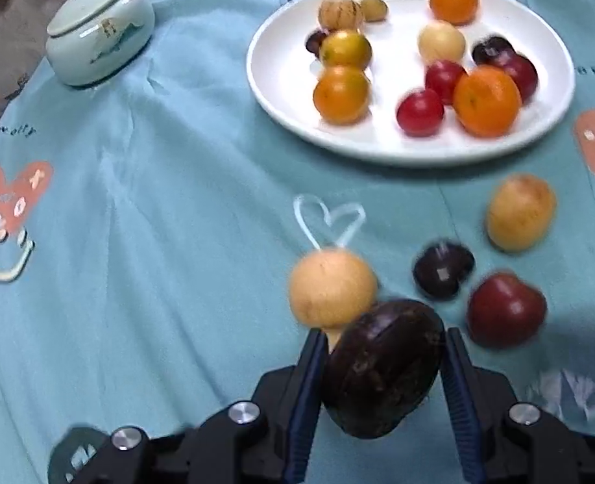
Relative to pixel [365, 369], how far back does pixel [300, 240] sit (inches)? 5.4 inches behind.
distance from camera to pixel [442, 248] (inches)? Roughly 7.7 inches from the viewpoint.
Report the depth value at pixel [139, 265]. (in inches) 9.9 inches or so.
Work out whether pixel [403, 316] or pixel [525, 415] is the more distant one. Pixel [403, 316] is further.
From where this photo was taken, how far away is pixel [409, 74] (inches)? It's about 11.2 inches away.
